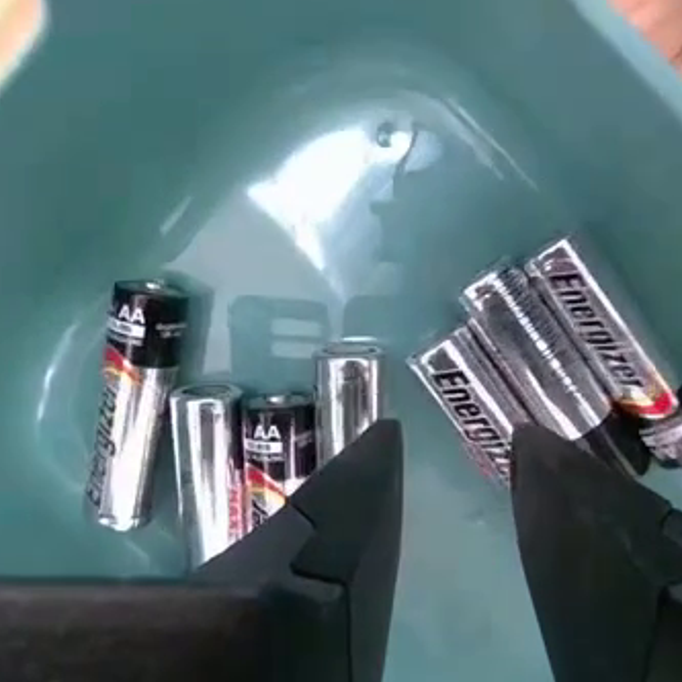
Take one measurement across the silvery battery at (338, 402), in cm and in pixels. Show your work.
True span ≈ 1.2 cm
Edge pixels: (316, 402), (379, 402)
Apparent span = 379 - 316 = 63 px
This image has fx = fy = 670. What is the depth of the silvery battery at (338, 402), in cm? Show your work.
Distance = focal length * true span / apparent span = 670 * 1.2 / 63 = 12.8 cm
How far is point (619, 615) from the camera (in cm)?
6.5
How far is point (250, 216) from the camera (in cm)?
13.0
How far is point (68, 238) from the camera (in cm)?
11.7
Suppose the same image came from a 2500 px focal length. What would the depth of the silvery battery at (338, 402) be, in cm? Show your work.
Distance = focal length * true span / apparent span = 2500 * 1.2 / 63 = 47.6 cm
